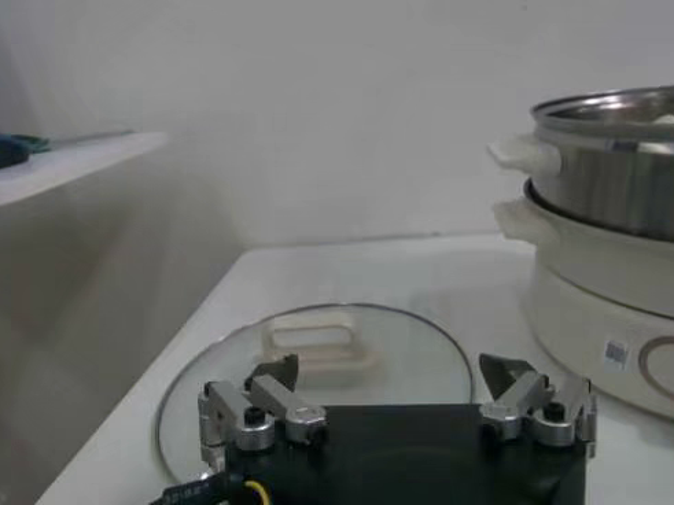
What's the depth of the surface at <504, 78> in this frame? Measure in centimeters.
64.1
Tell me if the surface at <315, 174> is farther away than the surface at <656, 405>.
Yes
Estimate the real-world distance between the surface at <315, 174> and the surface at <656, 405>. Measure in centimeters.
54.6
